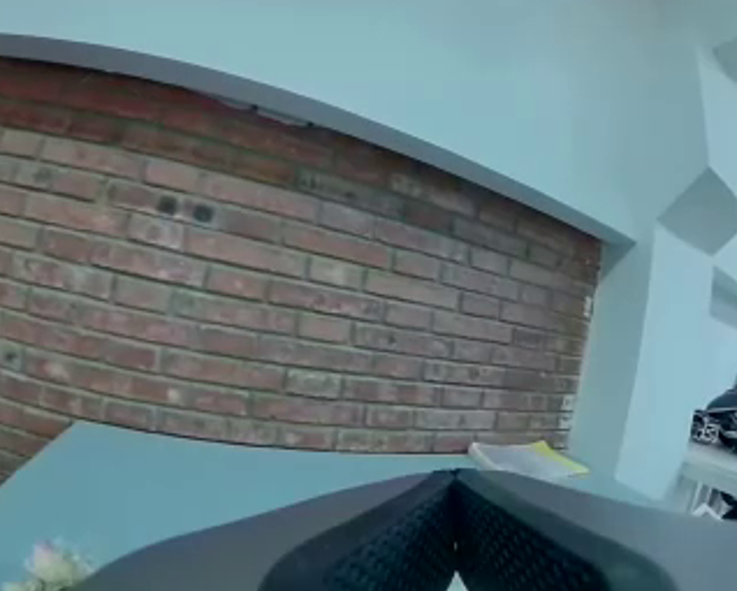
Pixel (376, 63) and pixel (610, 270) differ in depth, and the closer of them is pixel (376, 63).
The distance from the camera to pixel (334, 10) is 23.1 in.
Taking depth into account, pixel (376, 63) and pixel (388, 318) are 20.7 in apart.
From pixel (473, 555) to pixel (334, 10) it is 32.0 in.
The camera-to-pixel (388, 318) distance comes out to 30.6 in.
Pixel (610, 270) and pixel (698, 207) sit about 12.9 in from each other.
